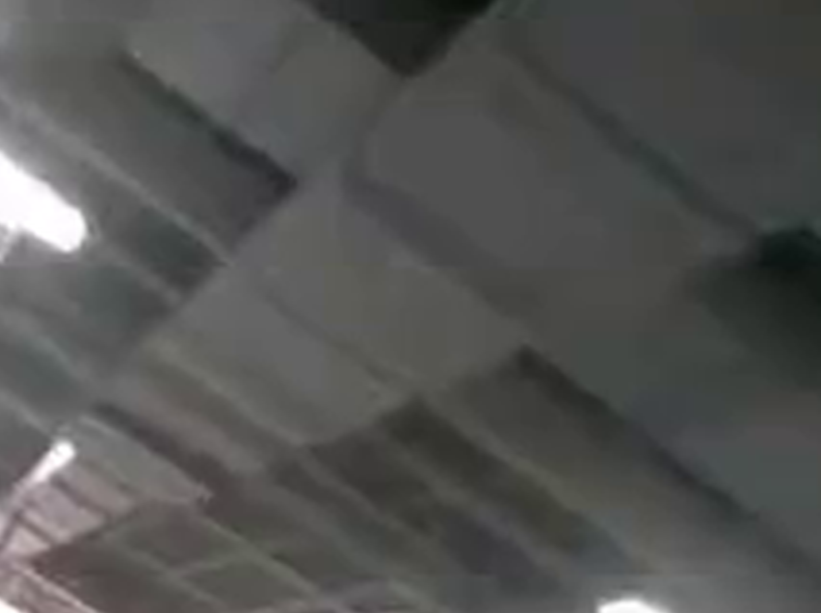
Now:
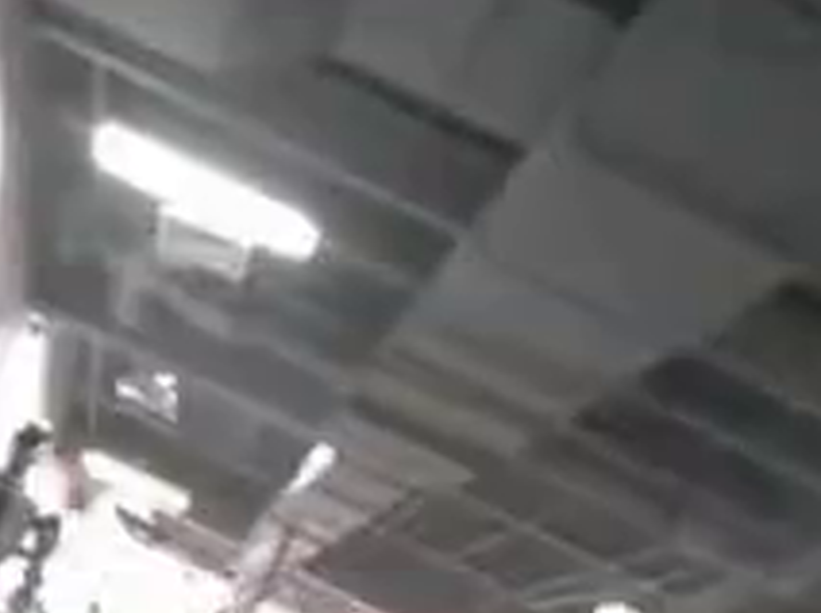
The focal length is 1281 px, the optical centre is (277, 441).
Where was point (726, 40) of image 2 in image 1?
[494, 111]
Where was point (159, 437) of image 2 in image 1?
out of view
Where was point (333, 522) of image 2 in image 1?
[65, 521]
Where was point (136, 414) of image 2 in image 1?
out of view
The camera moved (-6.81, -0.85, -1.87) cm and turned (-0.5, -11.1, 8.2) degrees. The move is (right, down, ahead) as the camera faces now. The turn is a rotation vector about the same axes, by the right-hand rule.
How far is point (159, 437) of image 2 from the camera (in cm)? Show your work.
Same point in image 1: out of view, so can't triangulate
Estimated depth ≈ 1060.2 cm
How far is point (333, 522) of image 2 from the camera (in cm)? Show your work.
Same point in image 1: (65, 521)
Lens distortion: small
Corrected for the turn = (65, 521) rotated by (0.5, 11.1, -8.2) degrees = (327, 520)
Parallax in x = 327 − 333 = -6 px, too small to triangulate
Estimated depth ≈ 1053.6 cm
